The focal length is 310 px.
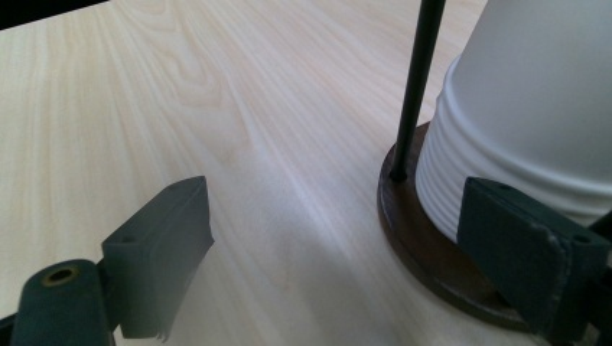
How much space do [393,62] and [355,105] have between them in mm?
56

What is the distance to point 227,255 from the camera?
145 millimetres

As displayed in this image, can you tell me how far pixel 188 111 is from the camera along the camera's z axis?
211 mm

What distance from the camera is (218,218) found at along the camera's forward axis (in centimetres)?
15.8

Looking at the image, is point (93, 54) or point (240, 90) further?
point (93, 54)

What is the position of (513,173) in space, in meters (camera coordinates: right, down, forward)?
(0.056, 0.000, 0.084)

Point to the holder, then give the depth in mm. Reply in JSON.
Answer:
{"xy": [414, 87], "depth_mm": 119}

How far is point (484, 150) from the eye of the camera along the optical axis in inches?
3.70

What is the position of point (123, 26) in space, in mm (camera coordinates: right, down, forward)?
(-172, -138, 294)

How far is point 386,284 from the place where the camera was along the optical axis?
13.2 cm

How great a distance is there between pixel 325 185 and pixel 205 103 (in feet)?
0.354

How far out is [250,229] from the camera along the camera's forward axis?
0.153 meters

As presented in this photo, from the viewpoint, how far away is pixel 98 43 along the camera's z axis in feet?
0.908

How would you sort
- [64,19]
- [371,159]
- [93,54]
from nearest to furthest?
[371,159]
[93,54]
[64,19]

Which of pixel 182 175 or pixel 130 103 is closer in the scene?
pixel 182 175

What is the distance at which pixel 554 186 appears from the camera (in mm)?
85

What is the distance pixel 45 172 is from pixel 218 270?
132 mm

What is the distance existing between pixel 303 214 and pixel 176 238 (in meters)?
0.091
